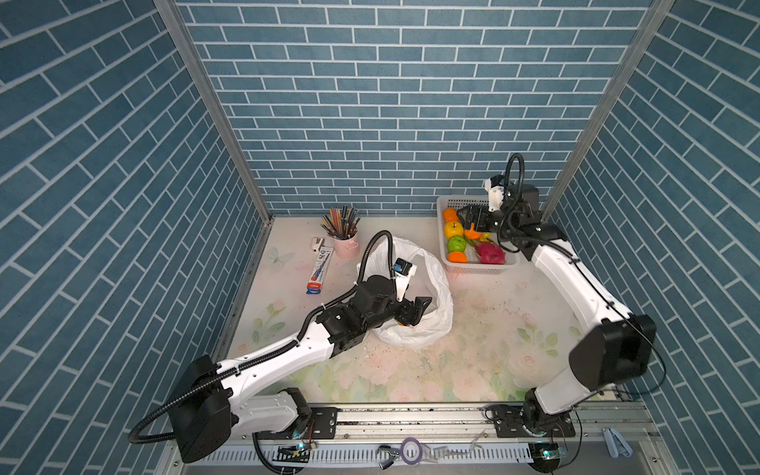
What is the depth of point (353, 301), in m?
0.585
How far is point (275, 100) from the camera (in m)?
0.901
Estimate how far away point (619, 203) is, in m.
0.865
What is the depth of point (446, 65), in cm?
82.0
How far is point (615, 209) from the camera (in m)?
0.876
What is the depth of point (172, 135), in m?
0.737
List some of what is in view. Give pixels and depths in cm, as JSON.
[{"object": "pink dragon fruit", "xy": [488, 253], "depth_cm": 102.2}, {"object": "green fruit", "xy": [456, 243], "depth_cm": 106.1}, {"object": "coloured pencils bundle", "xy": [336, 222], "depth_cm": 103.0}]
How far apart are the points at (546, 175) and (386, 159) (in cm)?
61.5
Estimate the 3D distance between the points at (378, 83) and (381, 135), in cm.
16.8
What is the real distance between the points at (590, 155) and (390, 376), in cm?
97.4
